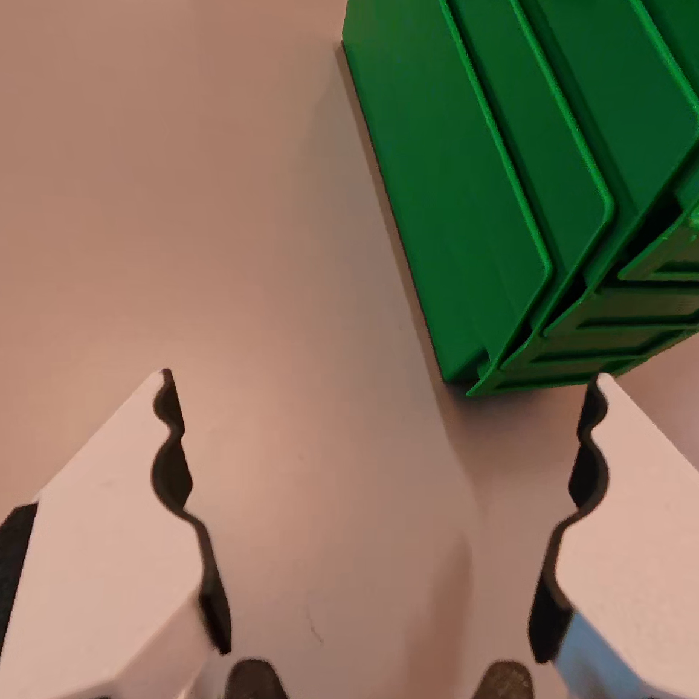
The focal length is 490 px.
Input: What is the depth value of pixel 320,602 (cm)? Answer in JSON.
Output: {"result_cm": 18.8}
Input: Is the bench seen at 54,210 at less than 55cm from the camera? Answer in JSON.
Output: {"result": true}
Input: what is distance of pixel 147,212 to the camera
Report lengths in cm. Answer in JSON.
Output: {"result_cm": 25.8}
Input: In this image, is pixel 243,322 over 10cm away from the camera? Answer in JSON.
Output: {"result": true}
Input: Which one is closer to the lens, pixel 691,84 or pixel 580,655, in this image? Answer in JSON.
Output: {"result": "pixel 580,655"}
